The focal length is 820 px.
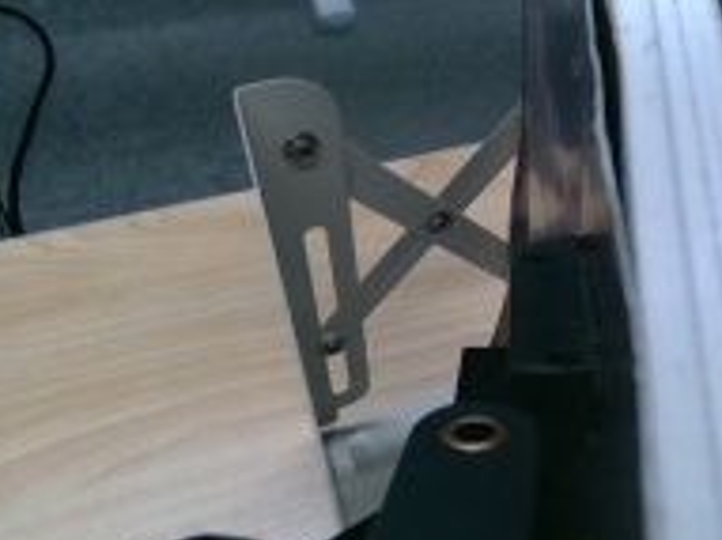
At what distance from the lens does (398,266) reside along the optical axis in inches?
10.75

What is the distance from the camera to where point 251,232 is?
39.8 centimetres

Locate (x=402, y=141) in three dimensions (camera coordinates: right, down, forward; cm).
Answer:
(7.2, -20.9, 134.5)

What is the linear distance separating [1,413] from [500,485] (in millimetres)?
320

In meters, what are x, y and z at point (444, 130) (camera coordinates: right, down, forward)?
(0.140, -0.231, 1.357)

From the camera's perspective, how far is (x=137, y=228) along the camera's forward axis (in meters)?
0.403

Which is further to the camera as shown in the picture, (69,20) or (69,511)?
(69,20)

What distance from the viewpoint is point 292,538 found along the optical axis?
308 mm

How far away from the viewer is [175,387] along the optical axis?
0.350 meters

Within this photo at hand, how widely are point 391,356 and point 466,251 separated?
8.7cm

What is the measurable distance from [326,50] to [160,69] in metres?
0.280

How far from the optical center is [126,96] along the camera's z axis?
1441 mm

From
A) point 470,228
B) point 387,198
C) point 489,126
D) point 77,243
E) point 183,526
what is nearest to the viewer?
point 387,198

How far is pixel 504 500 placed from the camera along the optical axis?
65 mm

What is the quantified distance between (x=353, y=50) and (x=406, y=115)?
0.194 metres

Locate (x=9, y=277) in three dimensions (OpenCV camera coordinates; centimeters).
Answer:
(-14.8, 0.3, 39.1)

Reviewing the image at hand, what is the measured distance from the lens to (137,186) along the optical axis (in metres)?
1.313

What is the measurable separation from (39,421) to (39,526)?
43 millimetres

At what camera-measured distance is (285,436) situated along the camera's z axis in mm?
333

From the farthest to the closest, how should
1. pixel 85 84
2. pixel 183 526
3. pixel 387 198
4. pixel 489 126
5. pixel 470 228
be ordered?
pixel 85 84
pixel 489 126
pixel 183 526
pixel 470 228
pixel 387 198

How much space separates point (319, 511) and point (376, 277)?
0.317 ft

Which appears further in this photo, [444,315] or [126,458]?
[444,315]

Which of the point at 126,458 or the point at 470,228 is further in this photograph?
the point at 126,458
